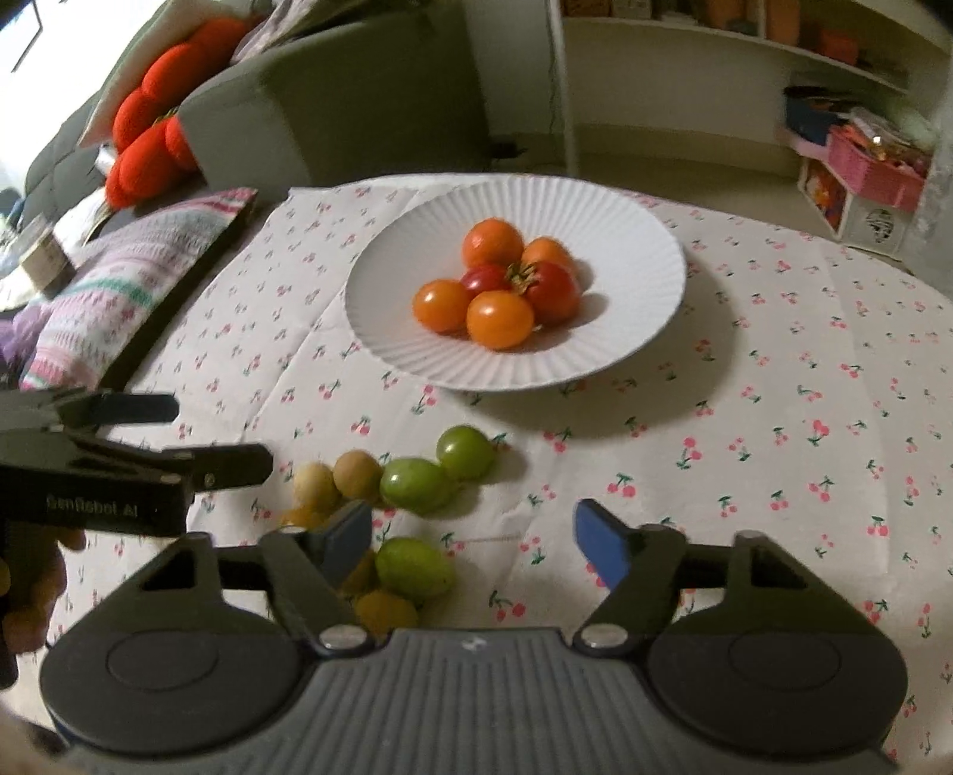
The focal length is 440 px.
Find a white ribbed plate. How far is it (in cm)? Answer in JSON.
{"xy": [630, 254], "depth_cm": 26.1}
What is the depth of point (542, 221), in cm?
30.8
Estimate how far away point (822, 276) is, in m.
0.263
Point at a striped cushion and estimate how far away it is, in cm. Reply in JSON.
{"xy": [134, 267], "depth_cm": 36.3}
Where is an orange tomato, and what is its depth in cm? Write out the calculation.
Pixel: (501, 321)
Endpoints: (466, 320), (534, 320)
Span in the image = 534 - 466 = 68 px
Actual span ≈ 3.7 cm
Distance = focal length × actual span / span in the image = 440 × 3.7 / 68 = 23.9 cm
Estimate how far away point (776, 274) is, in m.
0.272
